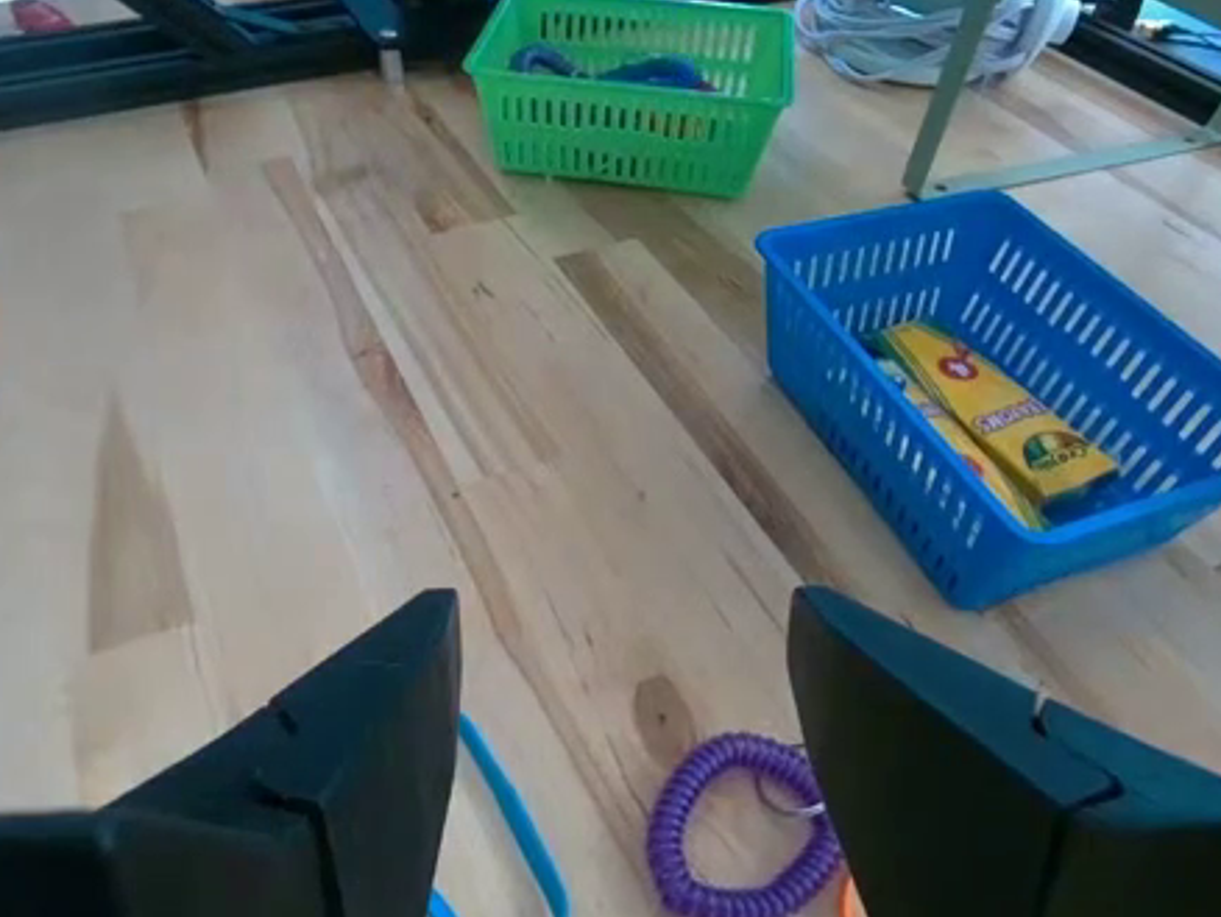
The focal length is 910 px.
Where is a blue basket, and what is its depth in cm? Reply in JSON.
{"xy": [957, 260], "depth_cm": 36.4}
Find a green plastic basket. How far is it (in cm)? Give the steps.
Location: (678, 140)
Edges: (471, 73), (784, 106)
Size in pixels = sqrt((784 - 471)^2 + (106 - 73)^2) = 315 px
Physical size ≈ 14.6 cm
Depth = focal length * physical size / size in pixels = 910 * 14.6 / 315 = 42.2 cm
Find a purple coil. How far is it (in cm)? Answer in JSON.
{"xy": [720, 907], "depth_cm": 21.9}
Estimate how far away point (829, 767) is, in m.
0.093
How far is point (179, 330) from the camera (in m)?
0.372
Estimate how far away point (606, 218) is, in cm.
43.6
